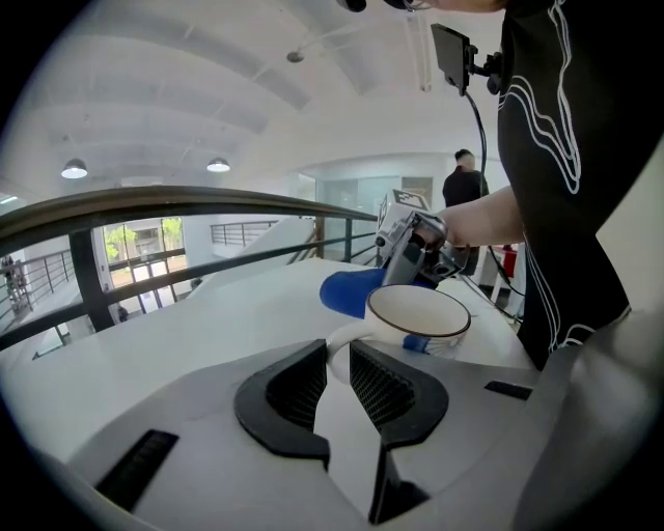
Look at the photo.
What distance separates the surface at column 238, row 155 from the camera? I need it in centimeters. Its depth is about 391.5 centimeters.
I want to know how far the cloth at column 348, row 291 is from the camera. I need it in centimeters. Approximately 16.7 centimeters.
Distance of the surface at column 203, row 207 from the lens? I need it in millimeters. Somewhere near 370 millimeters.
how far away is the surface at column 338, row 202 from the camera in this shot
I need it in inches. Estimated at 196.5 inches.
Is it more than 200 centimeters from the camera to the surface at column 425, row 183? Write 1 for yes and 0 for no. 1
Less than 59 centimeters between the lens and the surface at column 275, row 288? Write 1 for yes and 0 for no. 1
